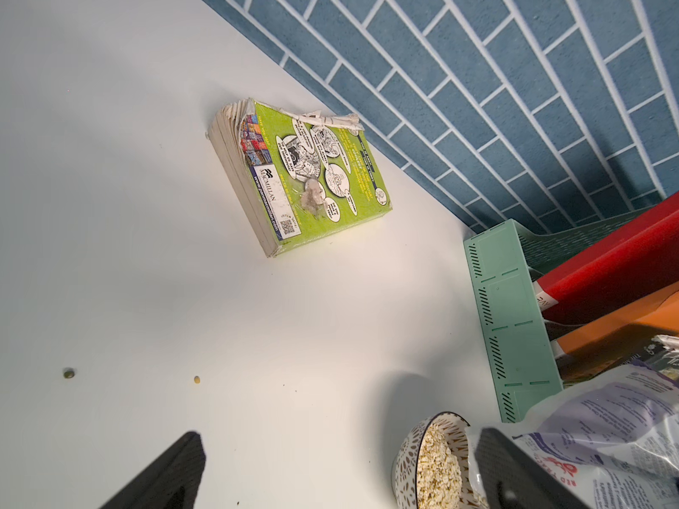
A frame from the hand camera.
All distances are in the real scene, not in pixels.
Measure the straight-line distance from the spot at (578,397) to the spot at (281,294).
Best guess: 27.2 cm.
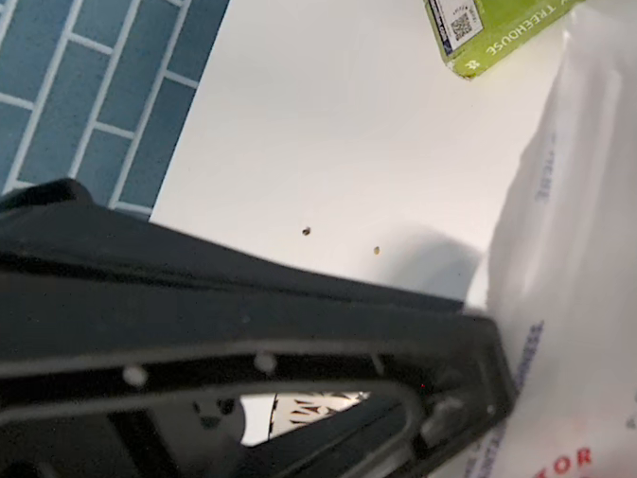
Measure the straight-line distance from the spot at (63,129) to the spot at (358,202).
Best guess: 31.2 cm.
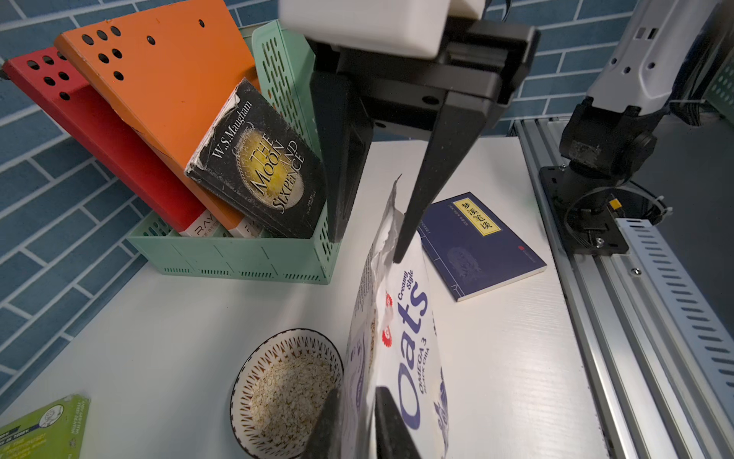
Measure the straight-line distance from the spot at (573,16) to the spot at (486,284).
Best guess: 53.4 cm.
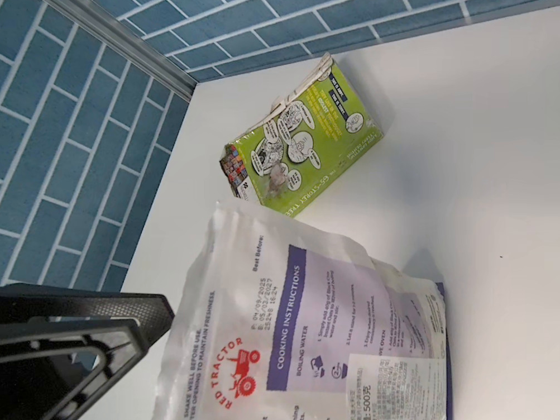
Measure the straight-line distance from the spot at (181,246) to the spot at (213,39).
Best guess: 31.2 cm.
